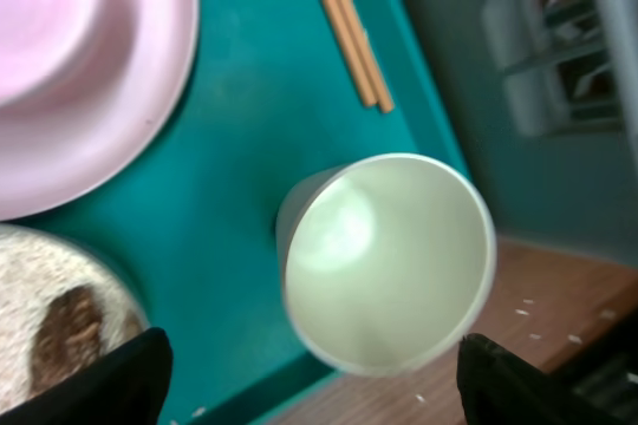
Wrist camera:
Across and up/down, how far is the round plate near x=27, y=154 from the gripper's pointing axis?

left: 13.0 cm, then up: 2.1 cm

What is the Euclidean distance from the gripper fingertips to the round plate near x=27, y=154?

~16.3 cm

